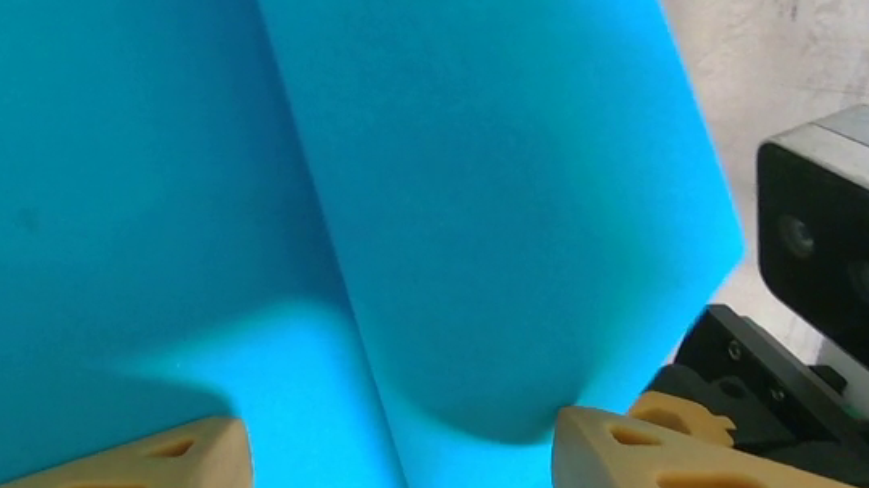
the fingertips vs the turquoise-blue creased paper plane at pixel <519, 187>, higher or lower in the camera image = Lower
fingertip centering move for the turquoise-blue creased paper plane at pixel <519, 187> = Right by 0.02 m and up by 0.04 m
